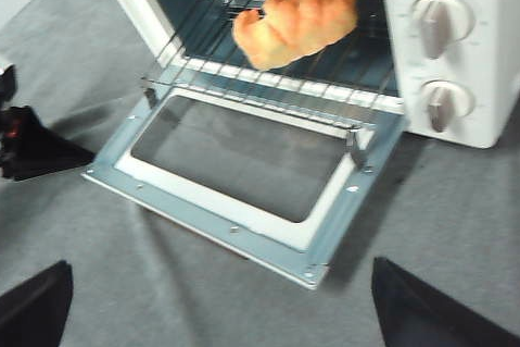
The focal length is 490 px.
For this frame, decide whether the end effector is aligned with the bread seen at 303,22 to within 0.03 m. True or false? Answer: false
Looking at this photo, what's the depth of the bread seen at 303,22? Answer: 0.405 m
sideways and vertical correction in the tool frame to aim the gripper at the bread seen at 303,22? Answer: right: 0.067 m / up: 0.029 m
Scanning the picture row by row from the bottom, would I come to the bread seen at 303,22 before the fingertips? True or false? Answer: false
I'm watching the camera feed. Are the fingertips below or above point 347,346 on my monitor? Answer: above
